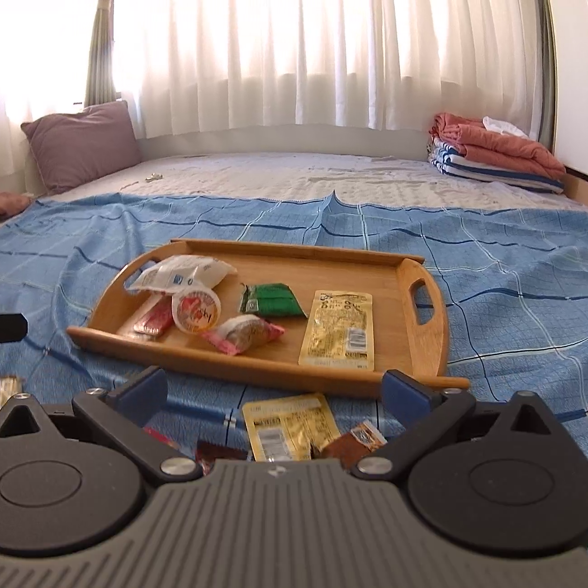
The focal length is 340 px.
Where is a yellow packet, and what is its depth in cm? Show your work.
Position in the image: (339, 328)
Endpoints: (307, 327), (372, 331)
Span in the image = √((372 − 307)² + (331 − 327)²) = 65 px
Real span ≈ 6.4 cm
Distance from the camera = focal length × real span / span in the image = 340 × 6.4 / 65 = 33.5 cm
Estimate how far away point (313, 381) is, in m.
0.252
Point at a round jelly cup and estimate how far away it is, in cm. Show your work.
Position in the image: (196, 310)
Endpoints: (196, 285), (196, 334)
Span in the image = 334 − 285 = 49 px
Real span ≈ 4.7 cm
Distance from the camera = focal length × real span / span in the image = 340 × 4.7 / 49 = 32.6 cm
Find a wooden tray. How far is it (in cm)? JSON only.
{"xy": [355, 272], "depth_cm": 43.0}
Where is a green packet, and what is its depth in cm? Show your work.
Position in the image: (271, 299)
Endpoints: (241, 302), (297, 299)
Span in the image = √((297 − 241)² + (302 − 299)²) = 56 px
Real span ≈ 5.7 cm
Distance from the camera = focal length × real span / span in the image = 340 × 5.7 / 56 = 34.6 cm
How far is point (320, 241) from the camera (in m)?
0.526
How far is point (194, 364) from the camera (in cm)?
26.9
